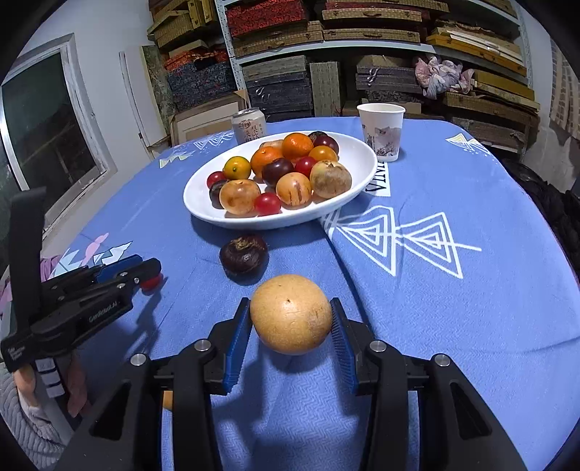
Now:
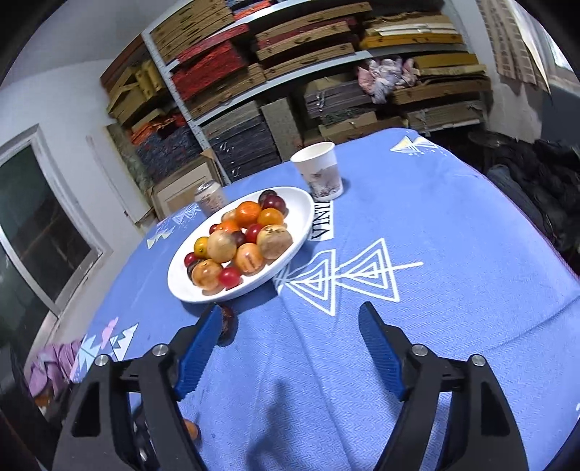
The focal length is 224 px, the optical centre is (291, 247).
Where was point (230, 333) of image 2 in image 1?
[258, 270]
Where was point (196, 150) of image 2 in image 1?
[230, 88]
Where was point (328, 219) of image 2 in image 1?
[384, 178]
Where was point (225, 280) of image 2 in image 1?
[262, 206]
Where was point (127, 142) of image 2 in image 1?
[159, 66]
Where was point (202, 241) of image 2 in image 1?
[237, 161]
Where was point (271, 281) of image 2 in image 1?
[317, 221]
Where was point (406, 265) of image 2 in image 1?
[466, 246]
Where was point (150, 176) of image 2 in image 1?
[175, 103]
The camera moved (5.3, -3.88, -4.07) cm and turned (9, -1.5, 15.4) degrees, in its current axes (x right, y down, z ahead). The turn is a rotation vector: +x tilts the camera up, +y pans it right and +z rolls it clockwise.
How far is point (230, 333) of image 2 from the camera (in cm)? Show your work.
Match in image 1: (258, 270)
Lens distortion: too large to triangulate
Depth by eye ≈ 22.3 cm
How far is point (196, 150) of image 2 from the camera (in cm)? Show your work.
Match in image 1: (230, 88)
Lens distortion: too large to triangulate
Depth by eye ≈ 135.1 cm
